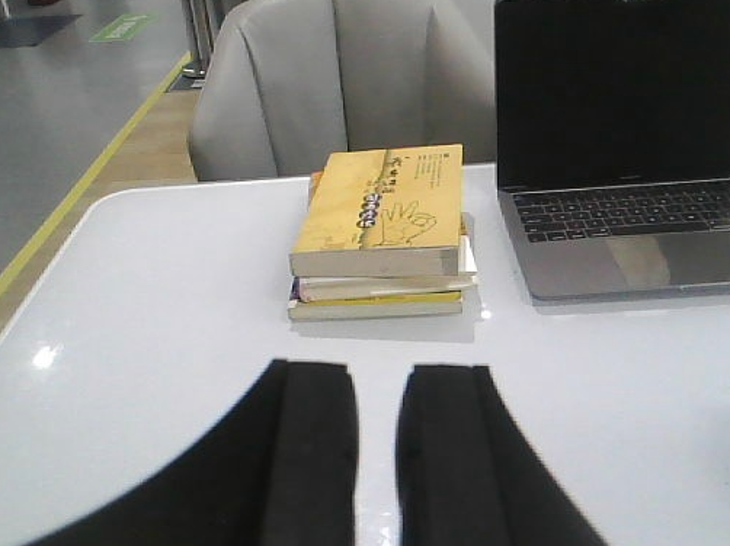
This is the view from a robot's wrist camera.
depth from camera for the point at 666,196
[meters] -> 0.745
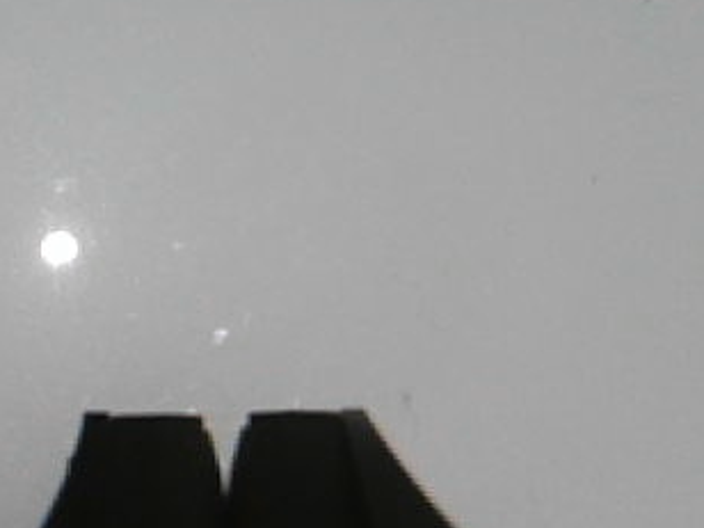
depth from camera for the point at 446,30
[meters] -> 0.430
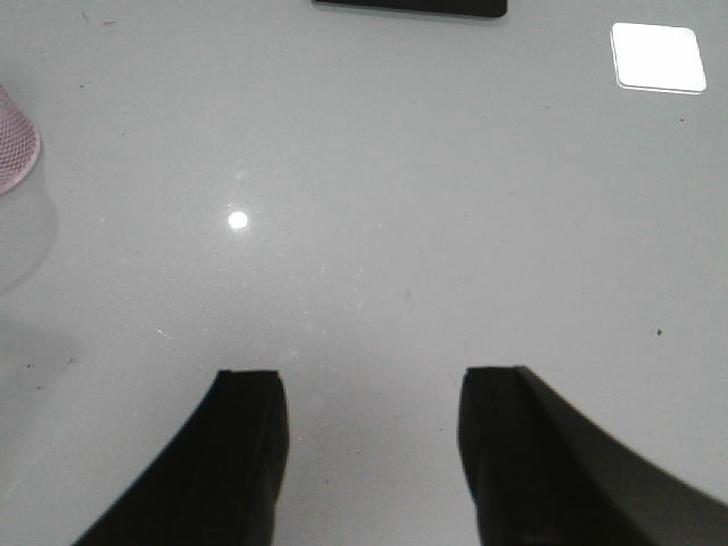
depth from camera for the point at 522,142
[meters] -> 0.399
